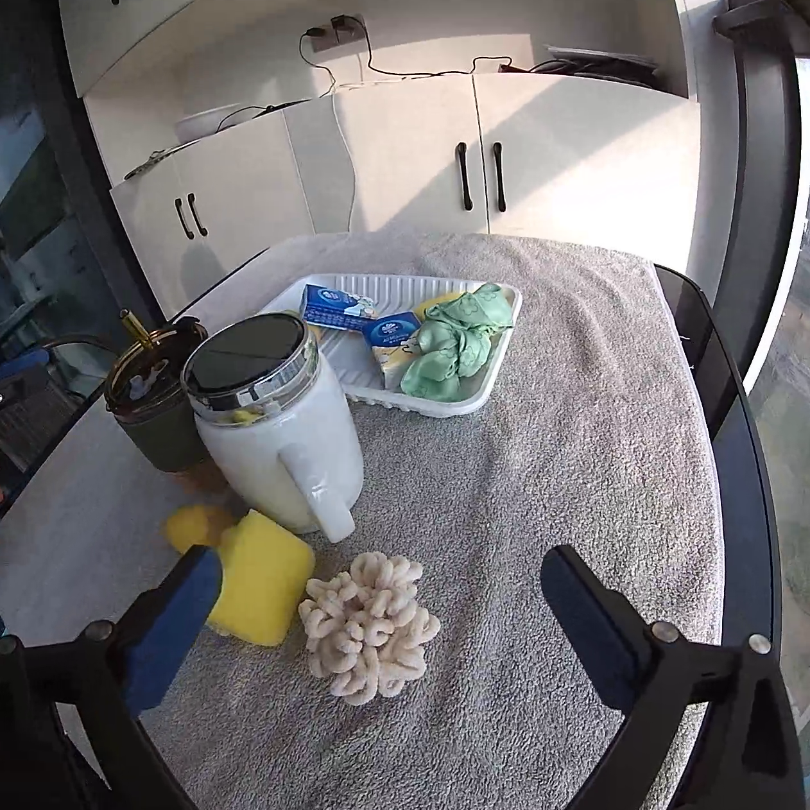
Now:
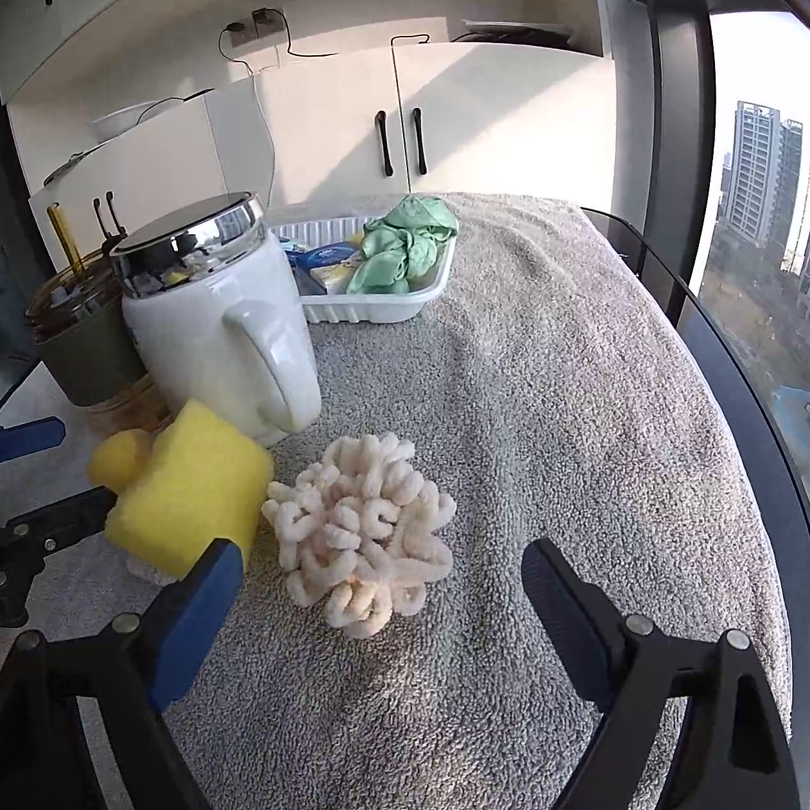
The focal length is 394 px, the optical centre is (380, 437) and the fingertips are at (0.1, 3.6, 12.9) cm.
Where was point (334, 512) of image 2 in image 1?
[347, 624]
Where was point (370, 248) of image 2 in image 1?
[426, 342]
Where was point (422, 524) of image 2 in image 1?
[408, 642]
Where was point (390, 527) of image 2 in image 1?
[386, 638]
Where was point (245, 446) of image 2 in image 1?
[292, 548]
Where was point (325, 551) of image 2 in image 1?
[336, 649]
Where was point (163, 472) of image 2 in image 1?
[230, 570]
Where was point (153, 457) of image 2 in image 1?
[221, 551]
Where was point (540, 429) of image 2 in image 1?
[539, 555]
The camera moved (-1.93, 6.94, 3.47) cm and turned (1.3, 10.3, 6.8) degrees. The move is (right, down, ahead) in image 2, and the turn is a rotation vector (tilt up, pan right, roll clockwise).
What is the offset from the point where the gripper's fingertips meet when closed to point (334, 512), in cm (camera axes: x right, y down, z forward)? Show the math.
Match in image 1: (347, 624)
Lens distortion: too large to triangulate
Estimated depth ≈ 12.7 cm
Right of the camera = (x − centre x) × depth / focal length = (334 − 380) × 12.7 / 394 = -1.5 cm
Down from the camera = (y − centre y) × depth / focal length = (512 − 437) × 12.7 / 394 = 2.4 cm
From the fingertips = (right, down, depth) − fingertips = (-1.5, 2.4, 12.7) − (0.1, 3.6, 12.9) = (-1.6, -1.2, -0.2) cm
Between the fingers? maybe
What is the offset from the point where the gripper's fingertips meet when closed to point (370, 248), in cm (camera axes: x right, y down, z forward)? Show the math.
Match in image 1: (426, 342)
Lens distortion: too large to triangulate
Estimated depth ≈ 25.8 cm
Right of the camera ≈ -0.7 cm
Down from the camera ≈ -13.5 cm
From the fingertips = (right, down, depth) − fingertips = (-0.7, -13.5, 25.8) − (0.1, 3.6, 12.9) = (-0.8, -17.1, 12.9) cm
Between the fingers? no
